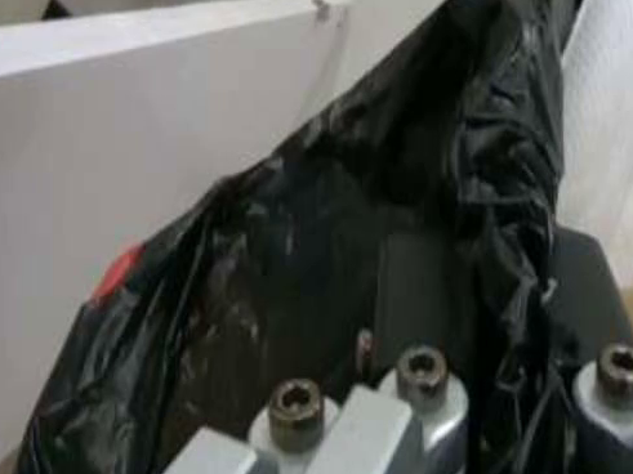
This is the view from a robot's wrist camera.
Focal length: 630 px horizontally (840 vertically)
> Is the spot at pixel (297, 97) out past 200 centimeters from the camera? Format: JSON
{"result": false}
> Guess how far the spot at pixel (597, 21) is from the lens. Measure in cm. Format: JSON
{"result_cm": 13.5}
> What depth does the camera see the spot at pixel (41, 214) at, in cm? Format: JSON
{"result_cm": 47.3}
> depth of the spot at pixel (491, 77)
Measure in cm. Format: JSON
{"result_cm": 12.4}
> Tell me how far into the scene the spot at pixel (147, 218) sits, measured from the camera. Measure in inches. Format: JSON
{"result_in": 26.1}
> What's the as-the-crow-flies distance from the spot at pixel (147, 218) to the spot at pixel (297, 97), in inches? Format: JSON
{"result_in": 14.9}
